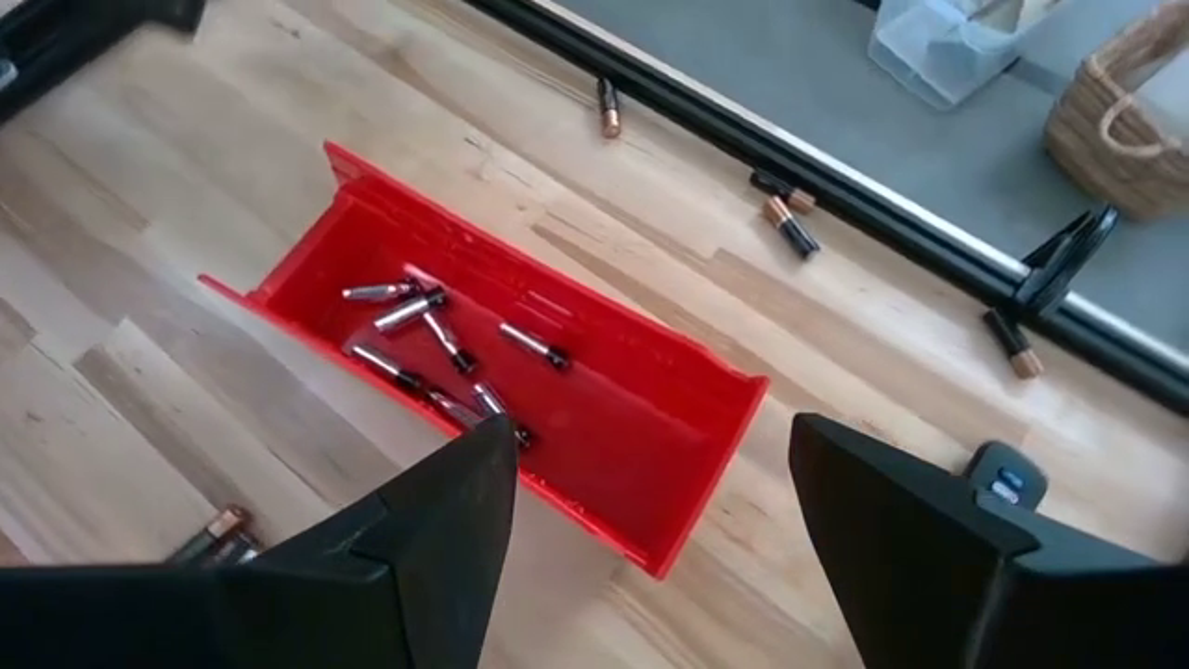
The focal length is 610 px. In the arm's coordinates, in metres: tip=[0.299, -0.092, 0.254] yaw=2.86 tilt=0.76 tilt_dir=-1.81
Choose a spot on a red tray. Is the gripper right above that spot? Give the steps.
Red tray: at (638, 419)
Spot straight below the gripper: (645, 540)
Offset right in the picture: about -0.003 m
Offset up in the picture: about 0.072 m
Picture right, in the arm's axes = (cos(yaw), sin(yaw)) = (cos(2.86), sin(2.86)) = (-0.961, 0.278)
Picture up, in the arm's axes = (-sin(yaw), cos(yaw)) = (-0.278, -0.961)
Move = offset right * picture right + offset up * picture up = -0.003 * (-0.961, 0.278) + 0.072 * (-0.278, -0.961) = (-0.017, -0.070) m
Goal = tip + move = (0.299, -0.092) + (-0.017, -0.070) = (0.282, -0.162) m
Length of the move = sqrt((-0.017)^2 + (-0.070)^2) = 0.072 m
Lined up (within 0.02 m)? 0.072 >= 0.02, so no
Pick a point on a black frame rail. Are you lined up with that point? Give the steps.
Black frame rail: at (1074, 324)
Spot straight below the gripper: (645, 540)
Offset right in the picture: about 0.277 m
Offset up in the picture: about 0.128 m
Picture right, in the arm's axes = (cos(yaw), sin(yaw)) = (cos(2.86), sin(2.86)) = (-0.961, 0.278)
Picture up, in the arm's axes = (-sin(yaw), cos(yaw)) = (-0.278, -0.961)
Move = offset right * picture right + offset up * picture up = 0.277 * (-0.961, 0.278) + 0.128 * (-0.278, -0.961) = (-0.302, -0.046) m
Goal = tip + move = (0.299, -0.092) + (-0.302, -0.046) = (-0.003, -0.138) m
Length of the move = sqrt((-0.302)^2 + (-0.046)^2) = 0.305 m
Lined up (within 0.02 m)? 0.305 >= 0.02, so no
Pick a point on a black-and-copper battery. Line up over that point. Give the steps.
Black-and-copper battery: at (233, 519)
Spot straight below the gripper: (645, 540)
Offset right in the picture: about -0.243 m
Offset up in the picture: about 0.011 m
Picture right, in the arm's axes = (cos(yaw), sin(yaw)) = (cos(2.86), sin(2.86)) = (-0.961, 0.278)
Picture up, in the arm's axes = (-sin(yaw), cos(yaw)) = (-0.278, -0.961)
Move = offset right * picture right + offset up * picture up = -0.243 * (-0.961, 0.278) + 0.011 * (-0.278, -0.961) = (0.230, -0.078) m
Goal = tip + move = (0.299, -0.092) + (0.230, -0.078) = (0.529, -0.170) m
Length of the move = sqrt(0.230^2 + (-0.078)^2) = 0.243 m
Lined up before the move (within 0.02 m)? 0.243 >= 0.02, so no
